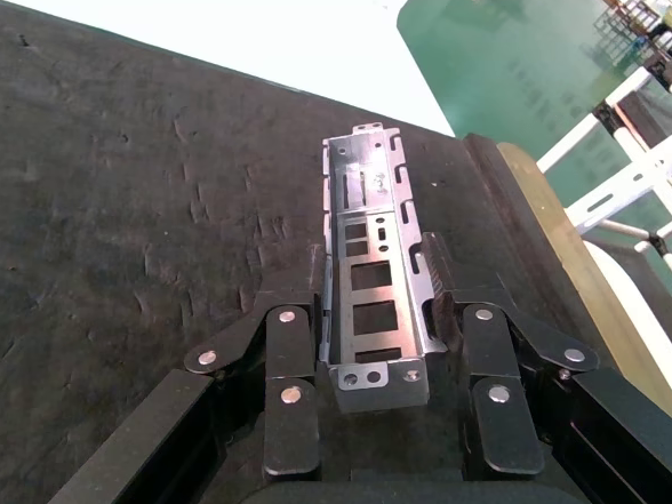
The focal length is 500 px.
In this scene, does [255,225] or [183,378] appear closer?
[183,378]

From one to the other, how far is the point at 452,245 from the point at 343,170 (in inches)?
3.36

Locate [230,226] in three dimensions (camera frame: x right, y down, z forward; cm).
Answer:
(-4.0, -1.0, 19.0)

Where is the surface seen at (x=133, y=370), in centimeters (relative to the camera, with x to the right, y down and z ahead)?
(-5.7, 3.3, 14.1)

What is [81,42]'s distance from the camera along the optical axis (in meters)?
0.205

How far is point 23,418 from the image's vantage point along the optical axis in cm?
12.2

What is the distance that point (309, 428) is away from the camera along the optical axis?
0.088m

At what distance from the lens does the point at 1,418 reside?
0.120m

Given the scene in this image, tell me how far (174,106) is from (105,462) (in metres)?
0.164

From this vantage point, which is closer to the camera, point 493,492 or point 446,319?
point 493,492

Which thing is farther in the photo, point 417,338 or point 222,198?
point 222,198

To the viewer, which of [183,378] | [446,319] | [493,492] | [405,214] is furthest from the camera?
[405,214]

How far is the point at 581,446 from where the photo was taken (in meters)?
0.098

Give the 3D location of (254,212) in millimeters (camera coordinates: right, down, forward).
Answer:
(-33, -16, 201)

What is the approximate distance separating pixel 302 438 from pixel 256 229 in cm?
12.1

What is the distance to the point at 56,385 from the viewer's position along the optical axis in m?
0.129

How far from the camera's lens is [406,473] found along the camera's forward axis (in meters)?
0.176

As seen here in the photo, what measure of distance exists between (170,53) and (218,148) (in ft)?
0.194

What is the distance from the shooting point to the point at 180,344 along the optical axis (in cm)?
15.2

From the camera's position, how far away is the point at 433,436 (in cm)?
18.9

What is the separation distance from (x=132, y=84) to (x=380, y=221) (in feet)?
0.386

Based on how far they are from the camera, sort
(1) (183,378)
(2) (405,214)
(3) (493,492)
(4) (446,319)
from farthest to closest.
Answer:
1. (2) (405,214)
2. (4) (446,319)
3. (1) (183,378)
4. (3) (493,492)

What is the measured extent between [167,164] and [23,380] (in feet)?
0.309
